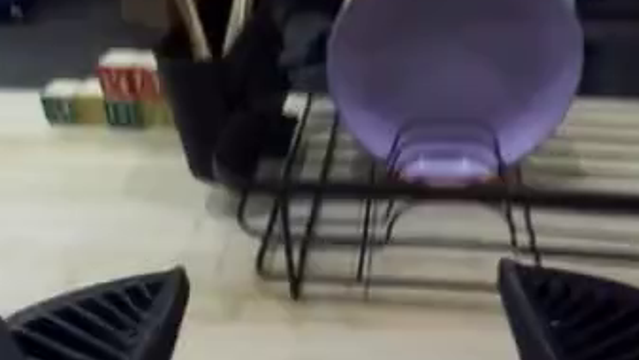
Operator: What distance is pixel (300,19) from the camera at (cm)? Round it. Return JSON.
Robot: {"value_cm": 349}
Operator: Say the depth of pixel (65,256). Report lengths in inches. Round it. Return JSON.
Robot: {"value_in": 19}
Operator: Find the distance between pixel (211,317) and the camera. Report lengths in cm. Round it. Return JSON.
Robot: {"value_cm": 42}
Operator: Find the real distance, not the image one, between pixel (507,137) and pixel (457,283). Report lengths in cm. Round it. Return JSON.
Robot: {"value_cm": 13}
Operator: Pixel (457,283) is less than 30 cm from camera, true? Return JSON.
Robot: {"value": false}
